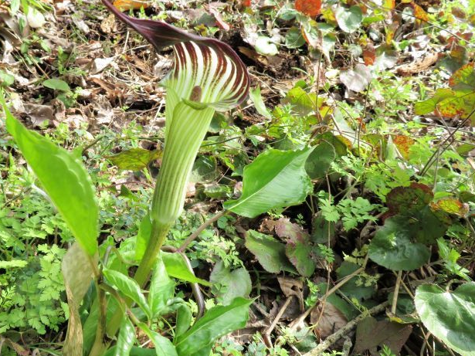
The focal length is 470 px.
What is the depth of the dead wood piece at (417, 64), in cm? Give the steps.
Opposite edges: (395, 73), (439, 56)
Actual span: about 8.7 cm
Span in pixels = sqrt((439 - 395)^2 + (73 - 56)^2) = 47 px
Depth = focal length * actual span / span in pixels = 470 * 8.7 / 47 = 87.0 cm
